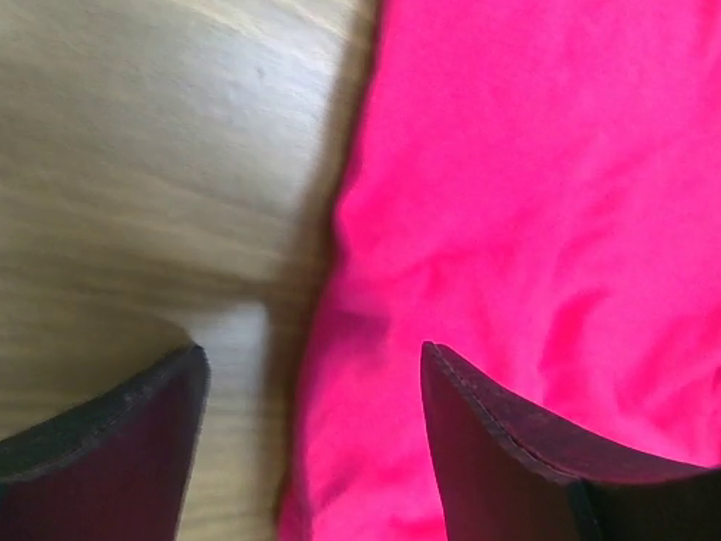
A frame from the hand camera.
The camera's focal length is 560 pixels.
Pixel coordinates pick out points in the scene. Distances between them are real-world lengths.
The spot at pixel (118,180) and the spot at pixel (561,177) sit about 14 cm from each other.
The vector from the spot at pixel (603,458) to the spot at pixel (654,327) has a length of 21 cm.
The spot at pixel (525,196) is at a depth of 19 cm.
